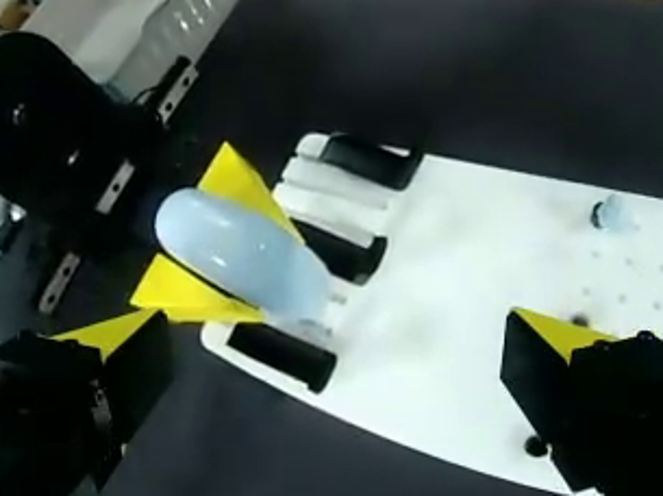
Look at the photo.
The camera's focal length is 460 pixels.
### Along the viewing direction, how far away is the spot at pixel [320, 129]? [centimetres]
Close to 31.7 centimetres.

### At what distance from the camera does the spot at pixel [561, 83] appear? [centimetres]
Close to 26.0 centimetres.

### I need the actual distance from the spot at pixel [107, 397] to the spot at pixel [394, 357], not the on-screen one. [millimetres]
Approximately 173 millimetres.

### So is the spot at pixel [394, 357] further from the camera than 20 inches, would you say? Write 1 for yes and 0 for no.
0

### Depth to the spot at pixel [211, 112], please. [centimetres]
Its depth is about 36.9 centimetres.

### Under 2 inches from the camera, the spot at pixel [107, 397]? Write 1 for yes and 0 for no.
0

